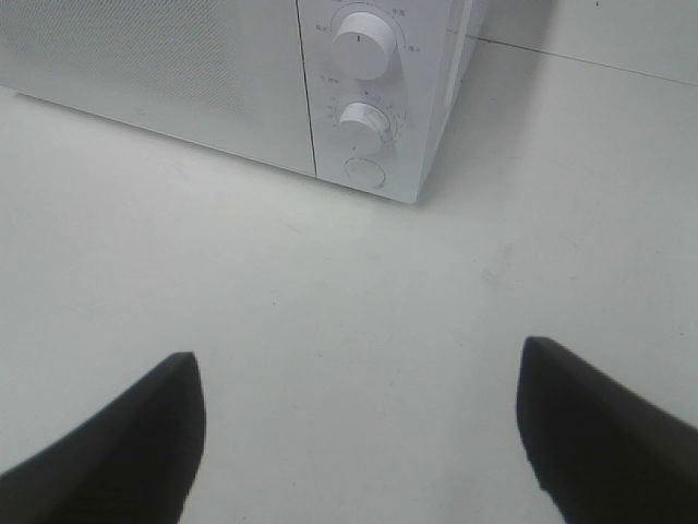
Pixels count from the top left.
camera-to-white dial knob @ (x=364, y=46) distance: 13.0 inches
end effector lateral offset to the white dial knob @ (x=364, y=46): right 0.6 inches
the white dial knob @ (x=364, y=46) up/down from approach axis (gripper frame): up 2.5 inches
